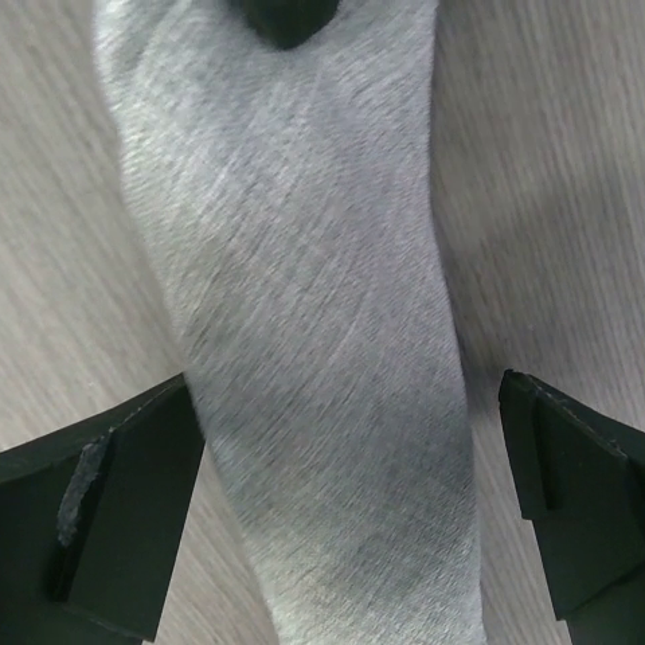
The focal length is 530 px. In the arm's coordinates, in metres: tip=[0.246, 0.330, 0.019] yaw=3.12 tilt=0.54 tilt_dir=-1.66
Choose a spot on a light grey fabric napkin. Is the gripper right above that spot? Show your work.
Light grey fabric napkin: pixel (276, 167)
Spot straight below the gripper: (356, 385)
Error right in the image ≈ -0.017 m
Error up in the image ≈ 0.061 m
Image right, in the arm's axes = (cos(yaw), sin(yaw)) = (cos(3.12), sin(3.12)) = (-1.000, 0.022)
Image up, in the arm's axes = (-sin(yaw), cos(yaw)) = (-0.022, -1.000)
Move = error right · image right + error up · image up = -0.017 · (-1.000, 0.022) + 0.061 · (-0.022, -1.000) = (0.016, -0.061) m
New position = tip + move = (0.246, 0.330) + (0.016, -0.061) = (0.262, 0.269) m
Length of the move = √(0.016² + (-0.061)²) = 0.063 m
Lined up (within 0.02 m)? 0.063 ≥ 0.02, so no
